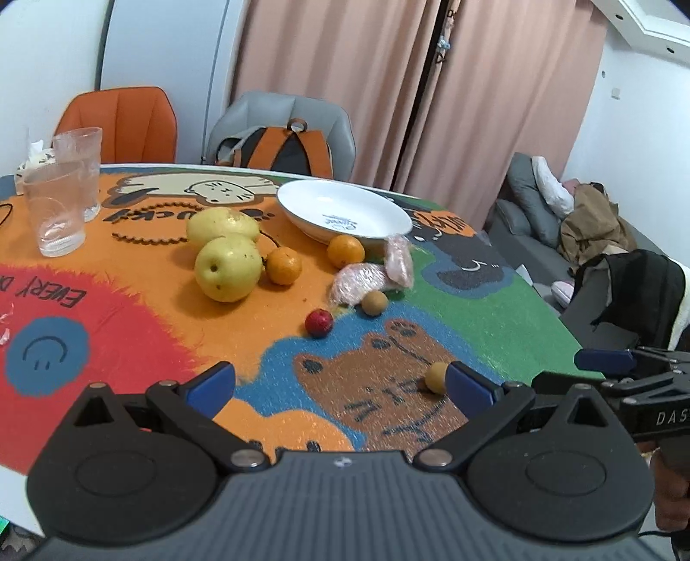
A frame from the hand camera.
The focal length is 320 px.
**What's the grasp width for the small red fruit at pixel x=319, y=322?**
From the image, the width of the small red fruit at pixel x=319, y=322 is estimated at 2.4 centimetres.

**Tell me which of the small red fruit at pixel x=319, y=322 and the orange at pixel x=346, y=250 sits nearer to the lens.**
Of the two, the small red fruit at pixel x=319, y=322 and the orange at pixel x=346, y=250, the one nearest the camera is the small red fruit.

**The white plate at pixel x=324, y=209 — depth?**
The range from the camera to the white plate at pixel x=324, y=209 is 51.4 centimetres.

